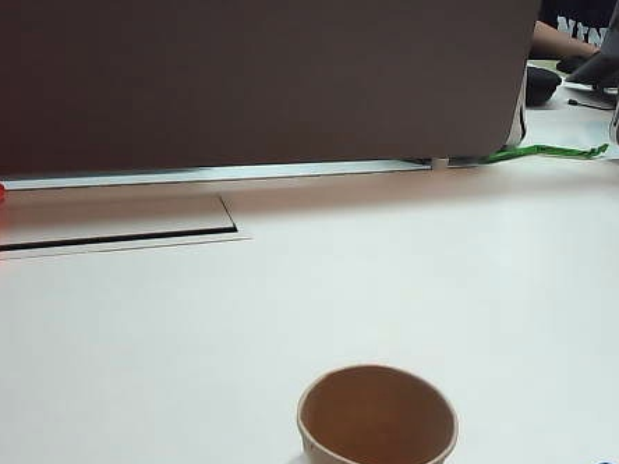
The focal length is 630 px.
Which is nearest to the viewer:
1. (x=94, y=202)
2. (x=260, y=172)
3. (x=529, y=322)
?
(x=529, y=322)

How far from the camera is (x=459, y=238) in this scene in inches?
26.91

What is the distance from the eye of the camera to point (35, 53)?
2.115 ft

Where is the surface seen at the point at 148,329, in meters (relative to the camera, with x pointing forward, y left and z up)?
(0.503, 0.124, -0.076)

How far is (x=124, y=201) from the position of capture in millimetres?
709

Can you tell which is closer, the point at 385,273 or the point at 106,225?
the point at 385,273

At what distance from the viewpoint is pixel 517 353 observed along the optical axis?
50.1cm

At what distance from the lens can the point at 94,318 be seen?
0.513m

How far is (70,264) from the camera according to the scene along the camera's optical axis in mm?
584

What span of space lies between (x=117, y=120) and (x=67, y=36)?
9.4cm

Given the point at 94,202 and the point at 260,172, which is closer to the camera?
the point at 94,202

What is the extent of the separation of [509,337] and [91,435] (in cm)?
32.6

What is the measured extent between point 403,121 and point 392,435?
54.0 centimetres

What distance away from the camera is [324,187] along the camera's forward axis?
0.783m

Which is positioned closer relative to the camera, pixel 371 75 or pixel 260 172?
pixel 371 75

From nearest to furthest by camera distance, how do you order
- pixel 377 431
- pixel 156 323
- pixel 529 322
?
pixel 377 431
pixel 156 323
pixel 529 322

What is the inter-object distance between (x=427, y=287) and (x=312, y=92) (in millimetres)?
294

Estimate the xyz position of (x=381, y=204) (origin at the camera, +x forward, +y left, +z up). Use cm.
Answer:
(75.1, -8.6, 3.3)

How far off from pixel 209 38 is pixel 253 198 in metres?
0.178

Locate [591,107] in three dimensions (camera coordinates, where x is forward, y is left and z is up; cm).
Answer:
(126.4, -57.9, 25.6)

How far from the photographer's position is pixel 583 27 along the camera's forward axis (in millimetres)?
1929

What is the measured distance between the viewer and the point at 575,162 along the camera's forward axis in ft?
3.120

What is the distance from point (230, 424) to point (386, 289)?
0.216 metres
